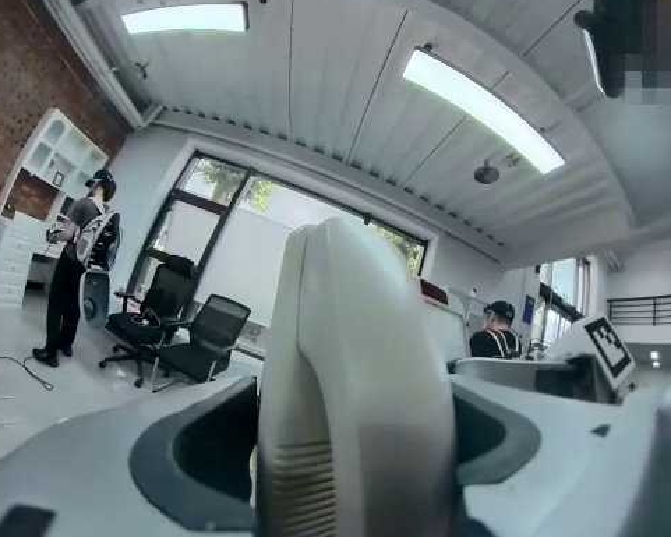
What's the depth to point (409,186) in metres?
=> 2.38
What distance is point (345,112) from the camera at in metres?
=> 1.67
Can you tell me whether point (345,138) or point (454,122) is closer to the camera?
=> point (454,122)
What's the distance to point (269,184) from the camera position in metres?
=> 2.66
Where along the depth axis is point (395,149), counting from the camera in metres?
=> 1.92
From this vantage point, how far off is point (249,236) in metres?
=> 2.51
